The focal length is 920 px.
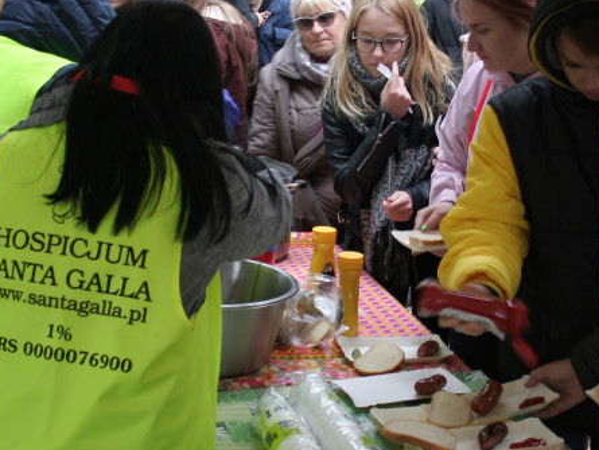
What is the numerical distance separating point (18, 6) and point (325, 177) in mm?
2008

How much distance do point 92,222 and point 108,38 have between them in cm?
37

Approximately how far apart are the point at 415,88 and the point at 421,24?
287mm

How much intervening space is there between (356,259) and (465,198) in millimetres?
477

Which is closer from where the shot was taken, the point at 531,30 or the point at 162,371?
the point at 162,371

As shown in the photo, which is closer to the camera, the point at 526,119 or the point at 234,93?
the point at 526,119

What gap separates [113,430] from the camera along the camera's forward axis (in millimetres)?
1715

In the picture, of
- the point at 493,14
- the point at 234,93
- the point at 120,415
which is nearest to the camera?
the point at 120,415

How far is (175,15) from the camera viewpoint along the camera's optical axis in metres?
1.76

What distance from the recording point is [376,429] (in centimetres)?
205

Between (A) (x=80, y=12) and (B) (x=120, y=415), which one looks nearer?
(B) (x=120, y=415)

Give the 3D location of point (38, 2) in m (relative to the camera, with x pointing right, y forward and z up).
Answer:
(-0.70, 2.53, 0.60)

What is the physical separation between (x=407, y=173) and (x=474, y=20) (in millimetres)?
1288

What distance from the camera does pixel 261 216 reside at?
6.03 feet

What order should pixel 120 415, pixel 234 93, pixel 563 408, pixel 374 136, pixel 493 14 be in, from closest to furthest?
pixel 120 415 < pixel 563 408 < pixel 493 14 < pixel 374 136 < pixel 234 93

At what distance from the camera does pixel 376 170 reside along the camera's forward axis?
12.4 feet

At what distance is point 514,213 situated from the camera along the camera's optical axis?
224 centimetres

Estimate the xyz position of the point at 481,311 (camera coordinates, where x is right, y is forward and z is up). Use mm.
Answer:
(351, 1754, -167)

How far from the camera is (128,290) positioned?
1.69 metres

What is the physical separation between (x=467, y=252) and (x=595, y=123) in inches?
17.3

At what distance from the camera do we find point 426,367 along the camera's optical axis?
96.0 inches

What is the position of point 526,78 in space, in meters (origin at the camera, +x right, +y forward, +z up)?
(0.66, 2.65, 0.43)

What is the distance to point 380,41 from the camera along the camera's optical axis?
3.81 metres
